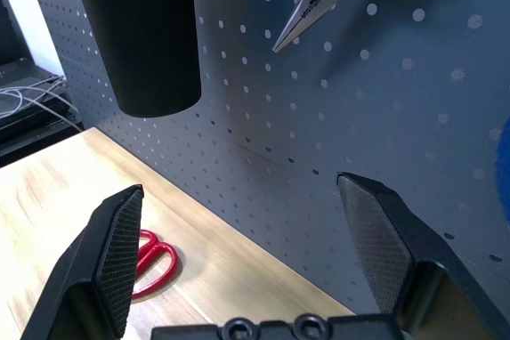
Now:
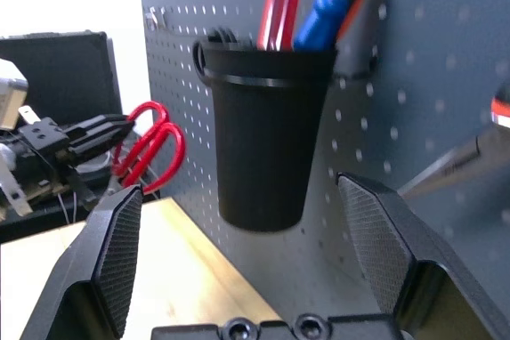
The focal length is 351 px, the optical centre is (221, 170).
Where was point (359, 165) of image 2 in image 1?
[244, 39]
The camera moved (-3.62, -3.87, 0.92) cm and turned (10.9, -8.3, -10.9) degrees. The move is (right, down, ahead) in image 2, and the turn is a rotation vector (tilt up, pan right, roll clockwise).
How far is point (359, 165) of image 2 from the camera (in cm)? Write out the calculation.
Match in image 1: (244, 39)
Lens distortion: small
With the camera's turn undone = (244, 39) rotated by (-10.9, 8.3, 10.9) degrees = (311, 120)
Shift in x = 311 - 359 = -48 px
Pixels from centre = 311 - 221 = 90 px
Depth = (focal length * move right - pixels from centre * move ahead) / shift = (351 * (-3.62) - 90 * 0.92) / (-48) = (-1270.62 - 82.8) / (-48) = -1353.42 / (-48) = 28.2 cm
